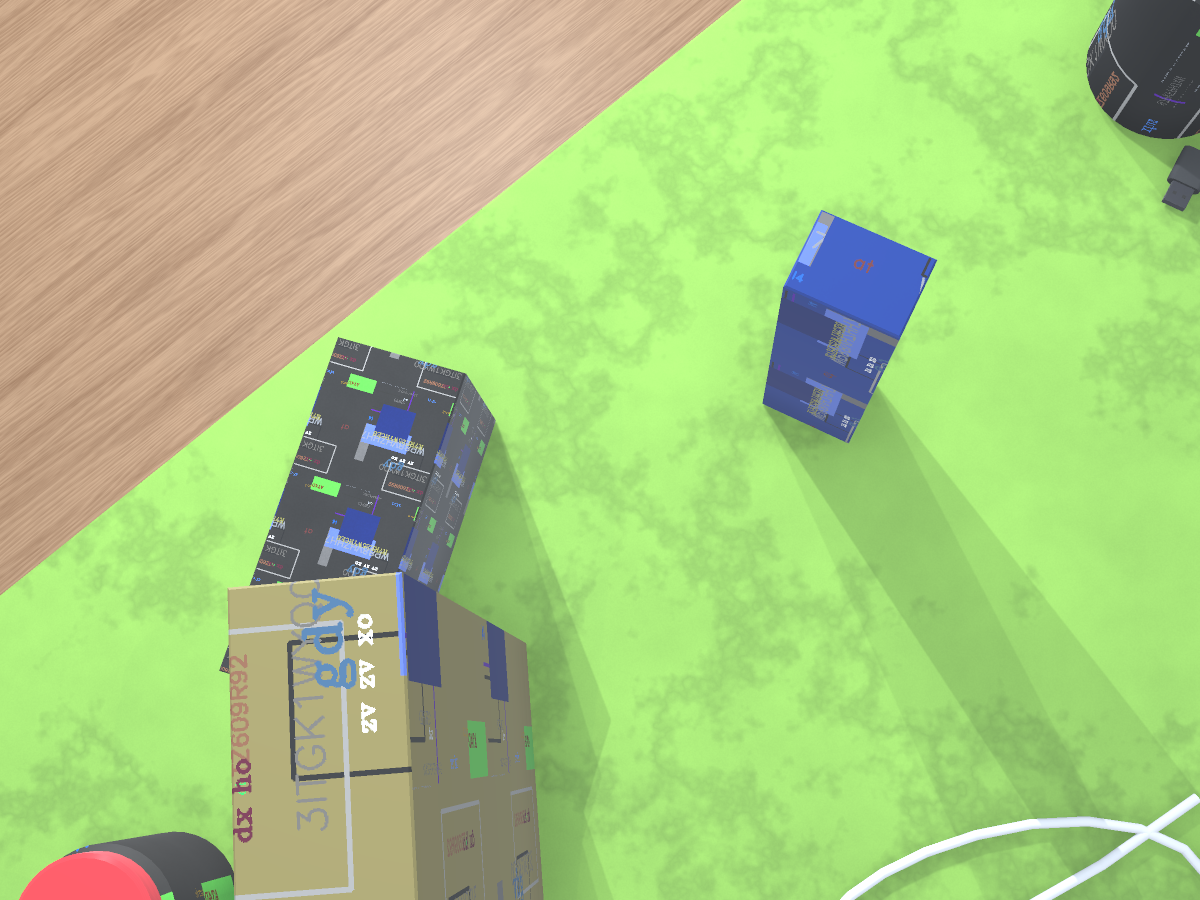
(1) From where the camera stands, is the box at column 841, row 323 or the plug at column 1183, row 179 closer?
1. the box
2. the plug
Solution: 1. the box
(2) Estimate the distance from the camera to the spot at column 357, row 844.
1. 86.9 cm
2. 39.5 cm
Solution: 2. 39.5 cm
(3) Give me the depth of the spot at column 144, row 798.
1. 256.4 cm
2. 36.7 cm
3. 70.2 cm
4. 134.2 cm
Solution: 3. 70.2 cm
(4) How far away from the viewer does the spot at column 785, row 381 sit?
1. 66.0 cm
2. 101.9 cm
Solution: 1. 66.0 cm
(5) If you measured from the camera, would the spot at column 922, row 308 or the spot at column 291, row 232 be closer?
1. the spot at column 922, row 308
2. the spot at column 291, row 232
Solution: 1. the spot at column 922, row 308
(6) What's the depth to the spot at column 435, row 445?
1. 34.3 cm
2. 116.0 cm
3. 63.0 cm
4. 18.6 cm
Solution: 3. 63.0 cm
(7) Estimate the distance from the camera to the spot at column 1069, row 886.
1. 65.7 cm
2. 35.2 cm
Solution: 1. 65.7 cm
